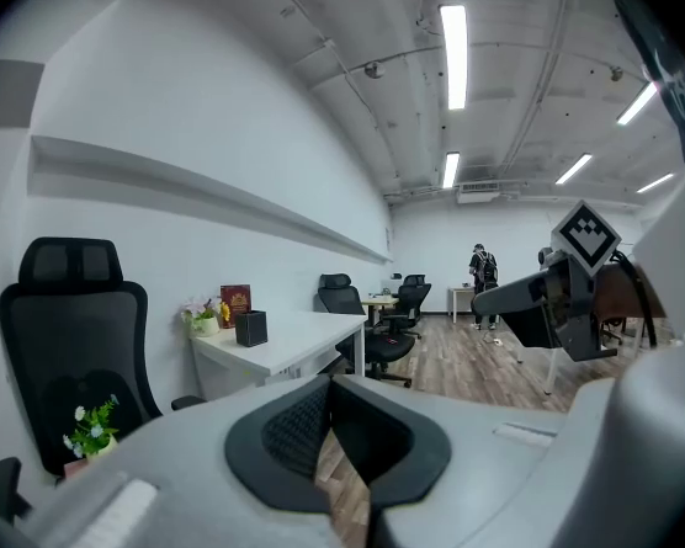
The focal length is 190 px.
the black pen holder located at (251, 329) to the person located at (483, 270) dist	14.3 feet
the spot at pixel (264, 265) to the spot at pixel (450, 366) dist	7.1 feet
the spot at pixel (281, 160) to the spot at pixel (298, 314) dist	3.6 feet
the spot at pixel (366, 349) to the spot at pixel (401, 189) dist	14.3 feet
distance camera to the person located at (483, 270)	11.3 feet
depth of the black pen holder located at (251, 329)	1.9 feet
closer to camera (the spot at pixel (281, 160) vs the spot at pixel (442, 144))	The spot at pixel (281, 160)
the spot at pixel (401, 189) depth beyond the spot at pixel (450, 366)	8.6 feet
